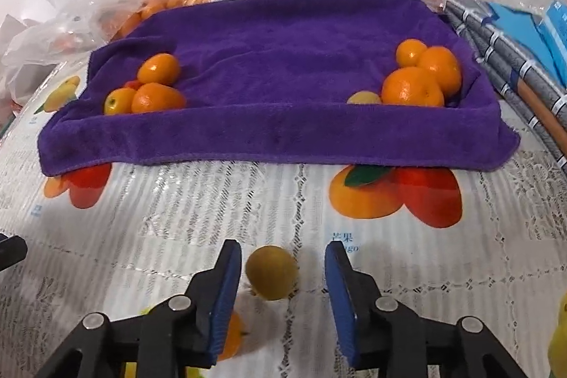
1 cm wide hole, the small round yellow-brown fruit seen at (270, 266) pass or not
No.
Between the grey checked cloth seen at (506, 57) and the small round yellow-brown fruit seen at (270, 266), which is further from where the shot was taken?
The grey checked cloth.
